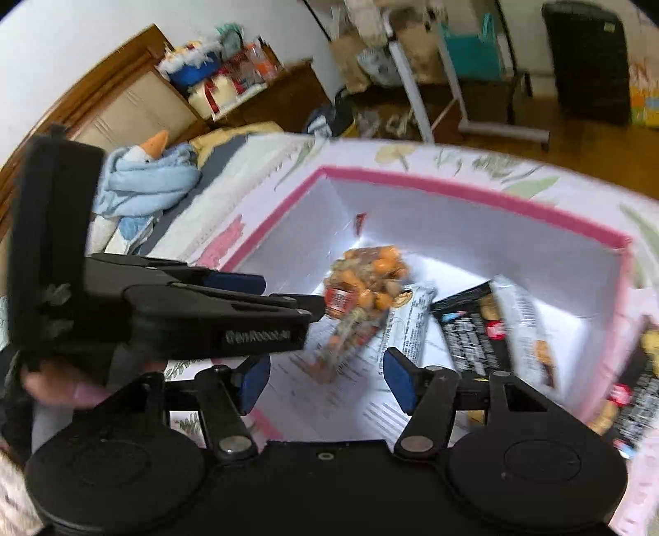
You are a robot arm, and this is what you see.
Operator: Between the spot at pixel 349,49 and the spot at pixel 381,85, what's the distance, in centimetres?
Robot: Approximately 25.4 centimetres.
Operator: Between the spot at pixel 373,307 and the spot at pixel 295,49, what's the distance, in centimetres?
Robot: Approximately 161.2 centimetres.
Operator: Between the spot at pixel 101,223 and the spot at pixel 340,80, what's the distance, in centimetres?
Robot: Approximately 148.2 centimetres.
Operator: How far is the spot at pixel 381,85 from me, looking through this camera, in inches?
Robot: Approximately 52.0 inches.
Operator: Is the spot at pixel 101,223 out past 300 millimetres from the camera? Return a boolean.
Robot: True
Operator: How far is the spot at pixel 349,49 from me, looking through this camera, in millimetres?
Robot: Approximately 1234 millimetres.
